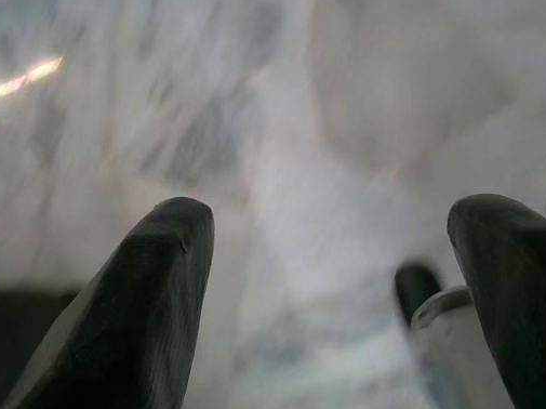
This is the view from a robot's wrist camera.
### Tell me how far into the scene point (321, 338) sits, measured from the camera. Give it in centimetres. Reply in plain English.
From where the picture was taken, point (321, 338) is about 65.4 cm away.

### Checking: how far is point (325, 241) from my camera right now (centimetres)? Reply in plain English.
The depth of point (325, 241) is 64.0 cm.

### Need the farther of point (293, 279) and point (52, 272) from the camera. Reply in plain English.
As for point (293, 279) and point (52, 272), the farther away is point (52, 272).

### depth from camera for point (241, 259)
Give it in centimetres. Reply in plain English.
From the look of it, point (241, 259) is 67.5 cm from the camera.

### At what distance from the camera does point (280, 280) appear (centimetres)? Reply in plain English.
The distance from the camera to point (280, 280) is 66.2 cm.

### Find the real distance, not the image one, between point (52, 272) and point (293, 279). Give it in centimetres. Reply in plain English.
From point (52, 272) to point (293, 279) it is 49.2 cm.

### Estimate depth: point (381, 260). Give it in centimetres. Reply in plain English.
Looking through the camera, point (381, 260) is about 62.3 cm away.

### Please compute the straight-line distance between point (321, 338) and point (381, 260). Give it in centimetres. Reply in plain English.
Point (321, 338) and point (381, 260) are 14.9 cm apart.

